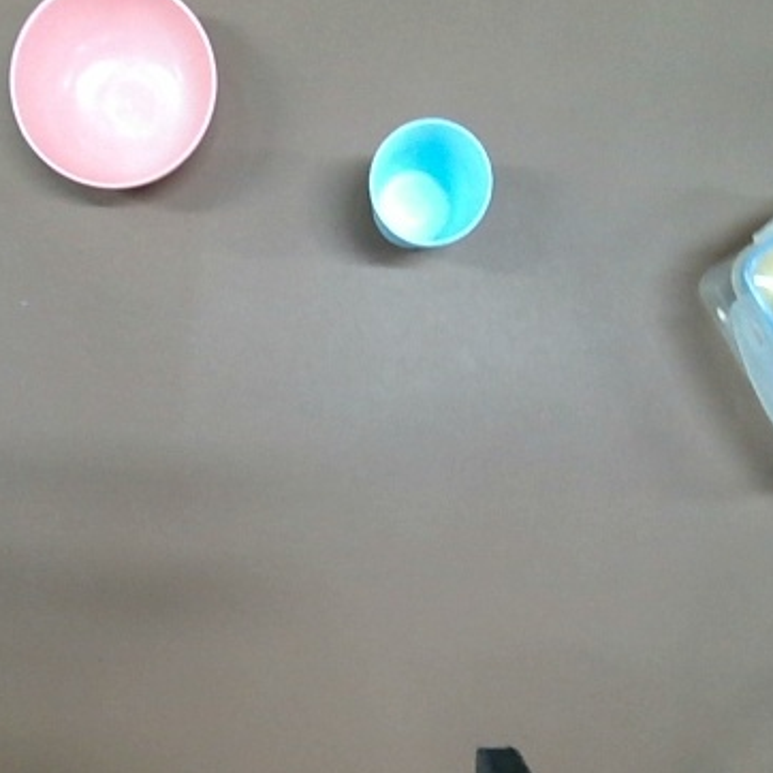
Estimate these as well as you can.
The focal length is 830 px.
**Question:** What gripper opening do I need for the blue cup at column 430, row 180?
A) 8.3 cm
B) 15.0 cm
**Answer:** A

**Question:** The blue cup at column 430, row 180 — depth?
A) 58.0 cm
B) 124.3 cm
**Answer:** A

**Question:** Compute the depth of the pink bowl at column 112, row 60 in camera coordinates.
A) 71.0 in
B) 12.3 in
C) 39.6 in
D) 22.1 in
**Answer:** D

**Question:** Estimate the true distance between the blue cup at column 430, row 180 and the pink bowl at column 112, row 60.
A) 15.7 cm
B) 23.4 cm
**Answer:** B

